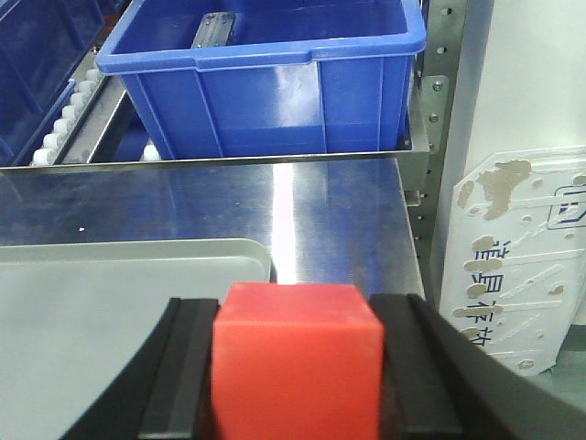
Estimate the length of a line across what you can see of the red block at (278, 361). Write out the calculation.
Real size ~ 3.4 cm
Opposite edges: (211, 361), (383, 361)
Apparent size = 383 - 211 = 172 px
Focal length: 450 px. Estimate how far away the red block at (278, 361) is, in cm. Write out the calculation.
Distance from the camera = focal length * real size / apparent size = 450 * 3.4 / 172 = 8.9 cm
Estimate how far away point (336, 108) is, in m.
0.513
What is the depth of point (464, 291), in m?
0.998
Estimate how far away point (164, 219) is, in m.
0.499
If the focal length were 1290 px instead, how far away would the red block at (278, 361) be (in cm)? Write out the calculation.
Distance from the camera = focal length * real size / apparent size = 1290 * 3.4 / 172 = 25.5 cm
